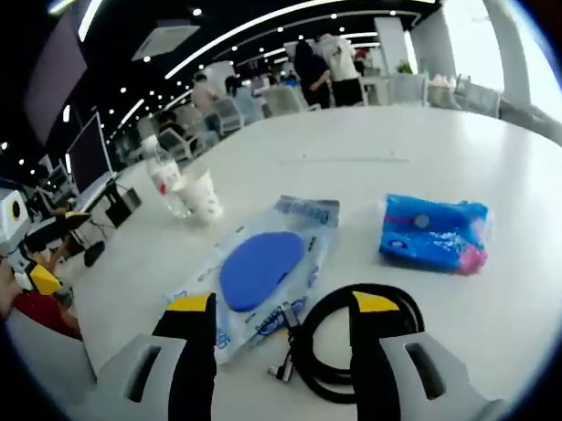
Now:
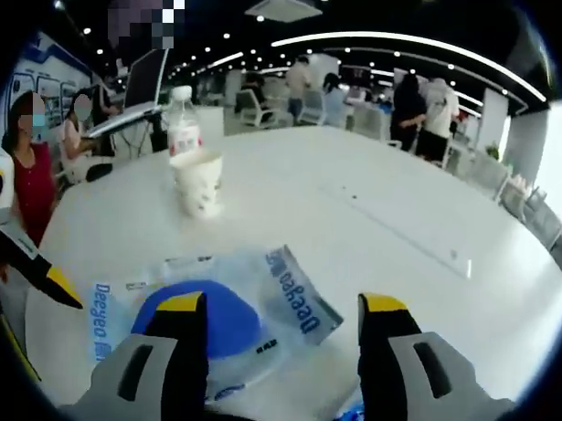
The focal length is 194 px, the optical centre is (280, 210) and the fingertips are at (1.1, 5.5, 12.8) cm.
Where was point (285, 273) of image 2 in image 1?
[293, 205]
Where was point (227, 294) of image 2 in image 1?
[269, 234]
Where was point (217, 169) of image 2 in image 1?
[211, 178]
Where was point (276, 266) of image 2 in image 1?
[284, 208]
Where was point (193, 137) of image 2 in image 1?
[175, 170]
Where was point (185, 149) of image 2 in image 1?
[173, 181]
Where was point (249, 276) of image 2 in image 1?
[273, 221]
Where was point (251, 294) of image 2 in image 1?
[282, 227]
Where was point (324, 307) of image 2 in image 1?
[325, 203]
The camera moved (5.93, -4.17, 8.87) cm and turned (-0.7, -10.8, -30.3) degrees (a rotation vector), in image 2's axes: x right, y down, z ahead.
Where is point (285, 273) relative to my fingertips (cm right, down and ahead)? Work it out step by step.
Match in image 1: (293, 205)
Lens distortion: small
Corrected for the turn = (293, 205) rotated by (0.7, 10.8, 30.3) degrees = (330, 220)
Disparity in y = 220 - 273 = -53 px
Pixels from centre = 220 - 210 = 10 px
Depth = (focal length × move down - pixels from centre × move ahead) / disparity = (194 × (-4.17) - 10 × 8.87) / (-53) = (-808.98 - 88.7) / (-53) = -897.68 / (-53) = 16.9 cm
Right of the camera ≈ 0.4 cm
Down from the camera ≈ 5.7 cm
From the fingertips = (right, down, depth) - fingertips = (0.4, 5.7, 16.9) - (1.1, 5.5, 12.8) = (-0.7, 0.2, 4.1) cm
Between the fingers? no
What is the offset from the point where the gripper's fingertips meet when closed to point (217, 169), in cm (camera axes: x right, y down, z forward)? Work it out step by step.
Match in image 1: (211, 178)
Lens distortion: small
Corrected for the turn = (211, 178) rotated by (0.7, 10.8, 30.3) degrees = (273, 157)
Disparity in x = 273 - 217 = 56 px
Pixels from centre = 273 - 280 = -7 px
Depth = (focal length × move right - pixels from centre × move ahead) / disparity = (194 × 5.93 - (-7) × 8.87) / 56 = (1150.42 - (-62.09)) / 56 = 1212.51 / 56 = 21.7 cm
Right of the camera ≈ -7.5 cm
Down from the camera ≈ -4.9 cm
From the fingertips = (right, down, depth) - fingertips = (-7.5, -4.9, 21.7) - (1.1, 5.5, 12.8) = (-8.6, -10.4, 8.9) cm
Between the fingers? no
